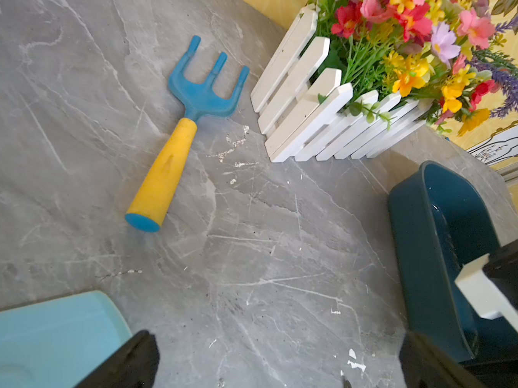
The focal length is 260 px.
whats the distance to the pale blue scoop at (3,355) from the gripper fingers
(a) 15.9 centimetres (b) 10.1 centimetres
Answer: (a) 15.9 centimetres
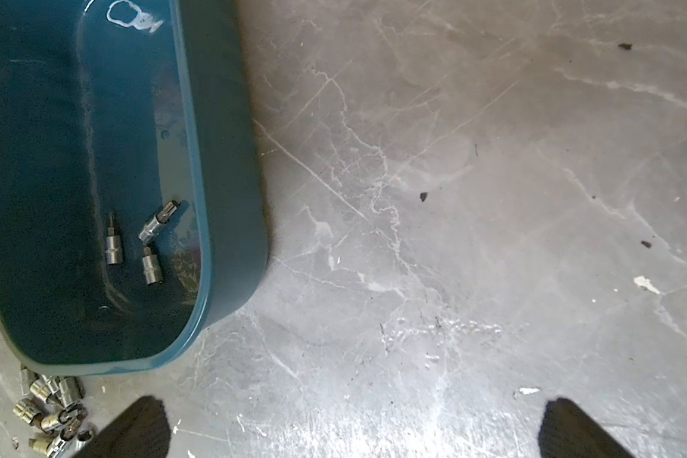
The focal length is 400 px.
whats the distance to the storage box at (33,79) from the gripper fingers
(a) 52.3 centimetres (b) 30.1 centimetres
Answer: (b) 30.1 centimetres
